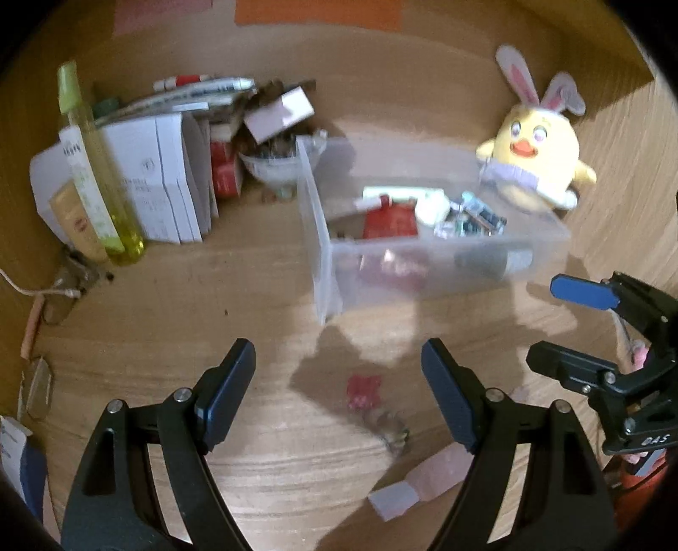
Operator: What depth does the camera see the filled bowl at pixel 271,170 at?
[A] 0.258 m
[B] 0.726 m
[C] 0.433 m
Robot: [A]
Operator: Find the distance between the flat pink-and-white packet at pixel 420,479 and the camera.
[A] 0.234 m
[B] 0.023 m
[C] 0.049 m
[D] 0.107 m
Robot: [D]
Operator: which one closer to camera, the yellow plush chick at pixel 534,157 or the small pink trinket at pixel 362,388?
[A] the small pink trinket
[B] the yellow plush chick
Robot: [A]
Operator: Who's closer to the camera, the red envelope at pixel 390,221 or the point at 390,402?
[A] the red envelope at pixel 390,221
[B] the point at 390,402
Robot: [B]
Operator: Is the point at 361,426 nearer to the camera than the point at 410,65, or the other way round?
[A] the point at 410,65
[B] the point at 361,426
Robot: [B]
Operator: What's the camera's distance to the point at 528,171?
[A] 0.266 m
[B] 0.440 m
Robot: [A]
